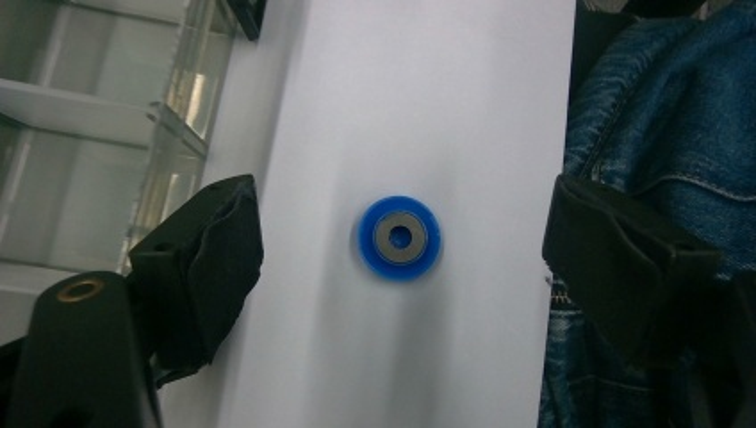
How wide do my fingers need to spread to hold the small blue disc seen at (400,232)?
2.9cm wide.
